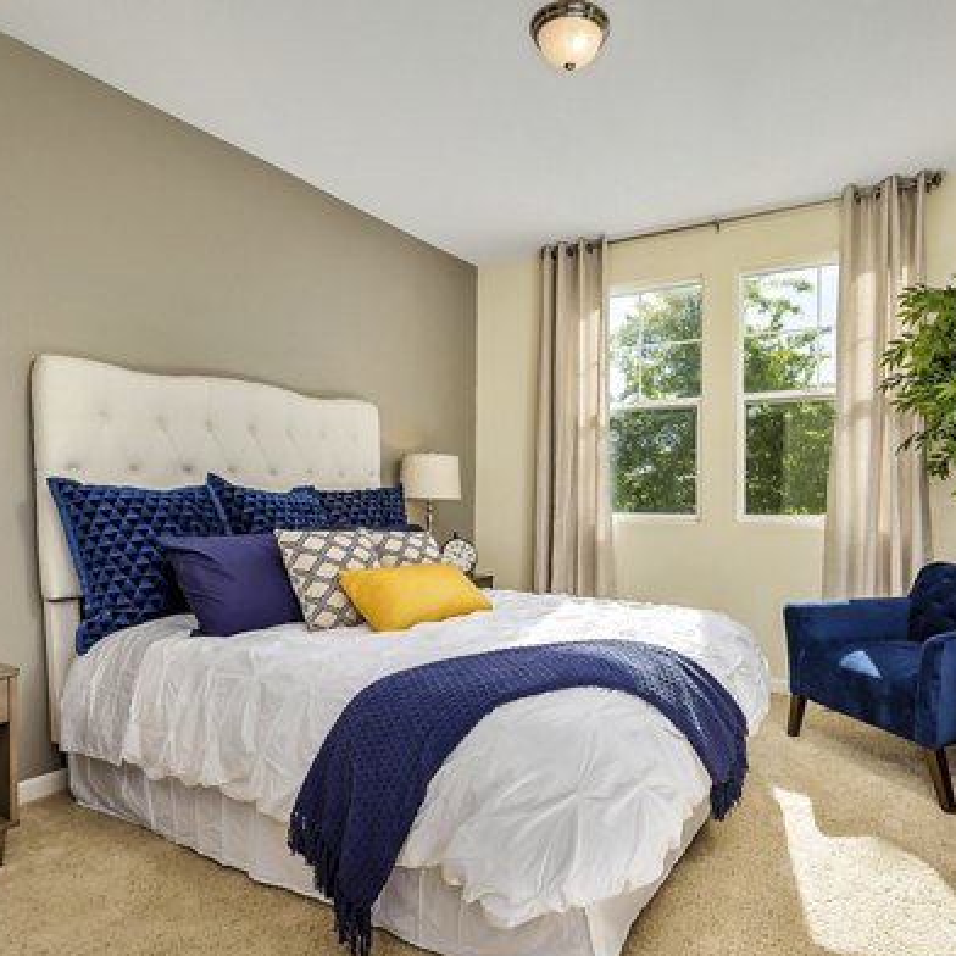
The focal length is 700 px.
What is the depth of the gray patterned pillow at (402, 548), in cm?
273.6
